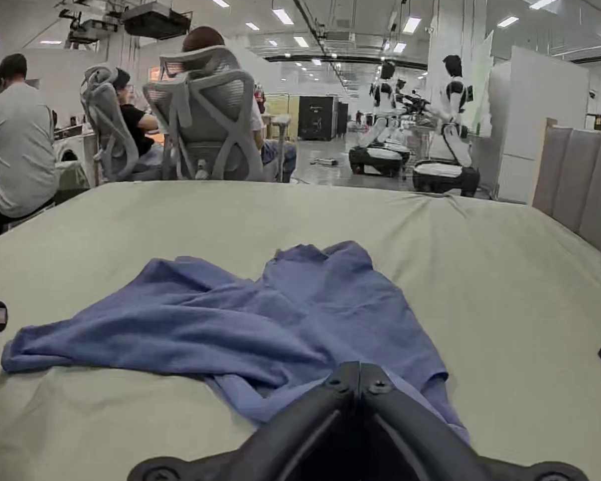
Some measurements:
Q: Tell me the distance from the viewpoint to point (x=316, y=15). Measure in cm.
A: About 625.4 cm
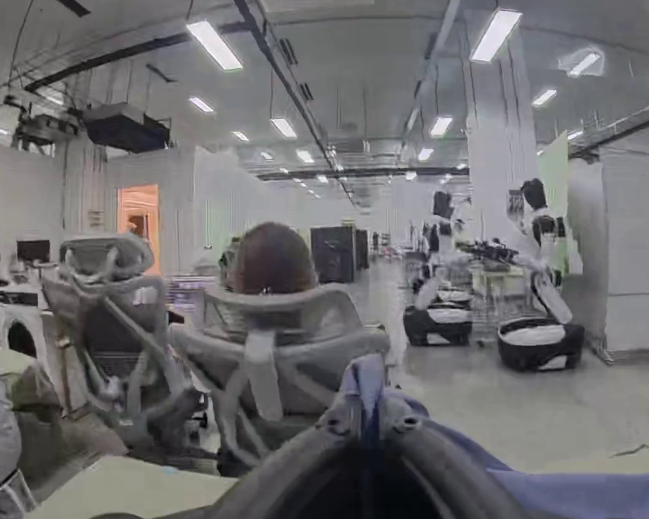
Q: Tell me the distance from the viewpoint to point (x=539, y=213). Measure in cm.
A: About 241.1 cm
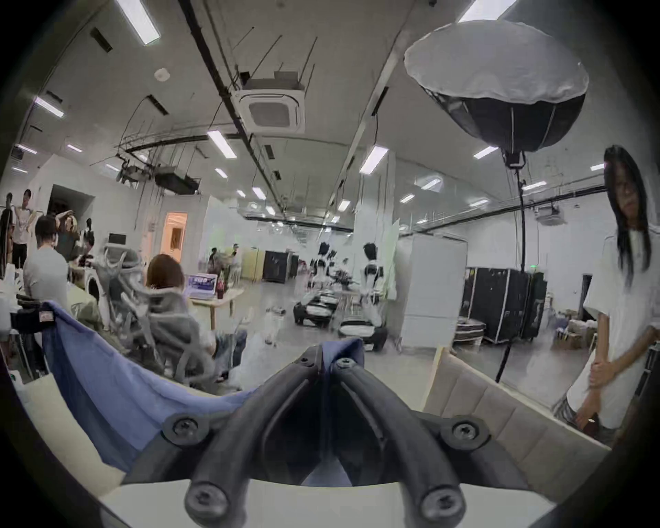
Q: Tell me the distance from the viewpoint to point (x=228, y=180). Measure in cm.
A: About 640.4 cm
